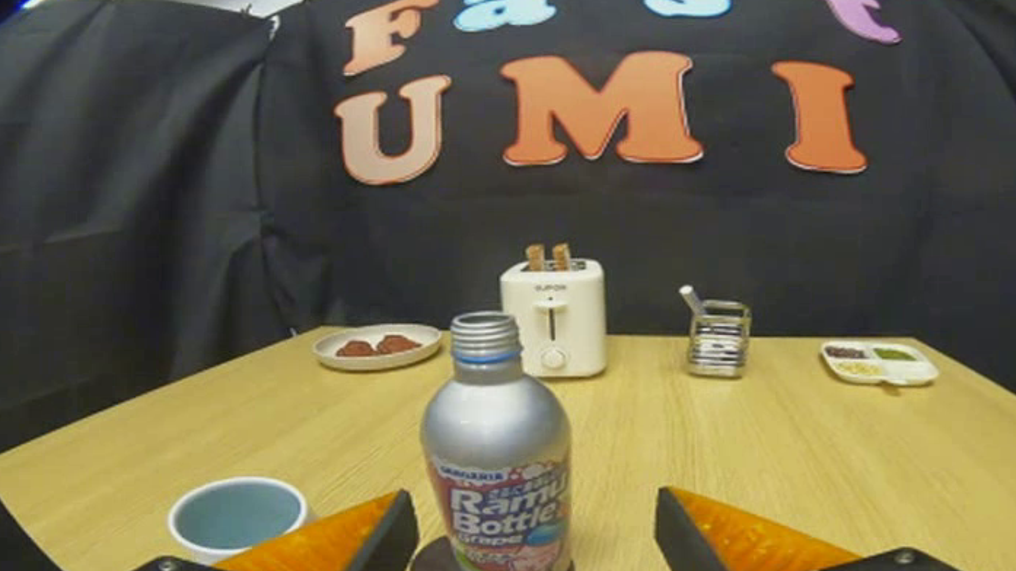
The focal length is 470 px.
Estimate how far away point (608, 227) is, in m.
0.84
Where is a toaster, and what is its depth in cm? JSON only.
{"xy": [554, 316], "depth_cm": 65.9}
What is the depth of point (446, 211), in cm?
93.7
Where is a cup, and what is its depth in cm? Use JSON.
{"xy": [236, 517], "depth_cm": 20.9}
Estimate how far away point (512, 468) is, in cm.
20.1
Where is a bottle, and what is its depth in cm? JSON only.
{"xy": [496, 455], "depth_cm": 19.8}
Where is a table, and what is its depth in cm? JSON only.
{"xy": [830, 478], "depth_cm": 32.3}
